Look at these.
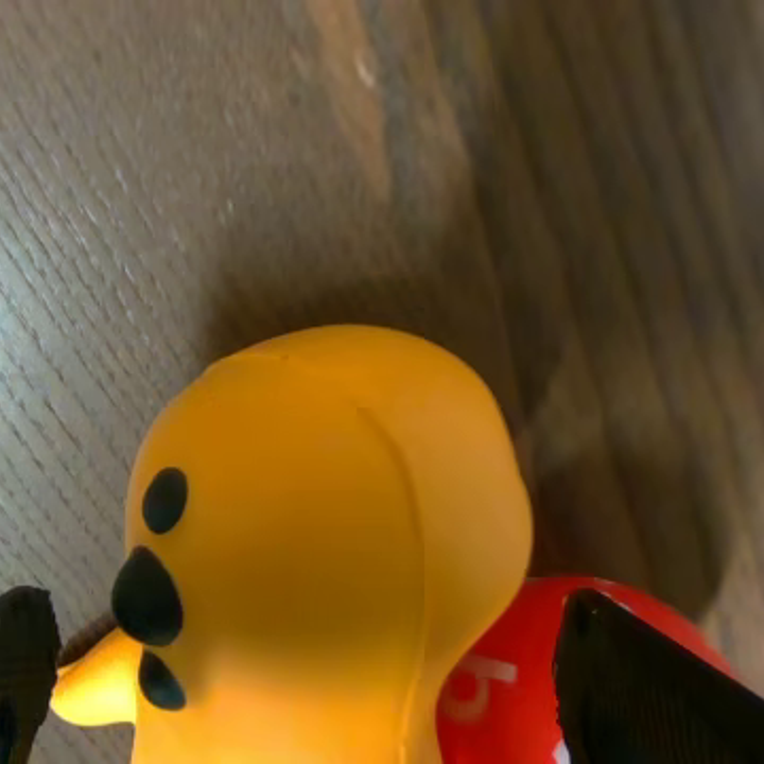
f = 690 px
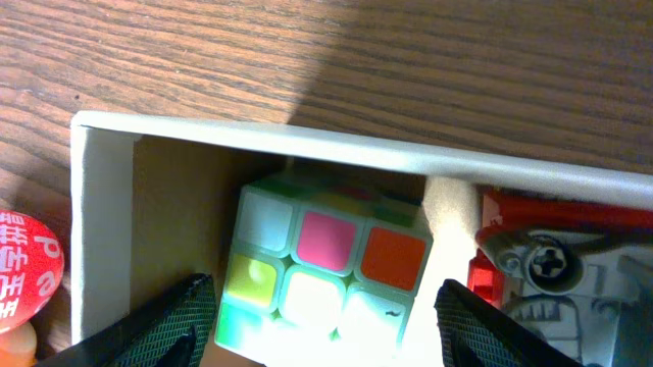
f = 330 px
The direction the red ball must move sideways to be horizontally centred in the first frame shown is left.
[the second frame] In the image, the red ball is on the left.
